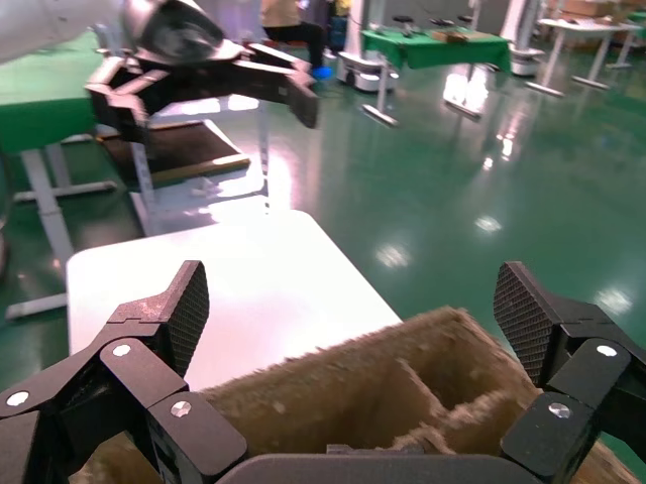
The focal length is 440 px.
Prompt: Is it the box at (377,394) or point (314,26) that's closer to the camera?
Response: box at (377,394)

Prompt: Let me know whether point (427,89) is farther from the camera than 900 cm. Write 1 for yes and 0 for no.
Response: 0

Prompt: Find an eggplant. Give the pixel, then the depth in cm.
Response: no eggplant in view

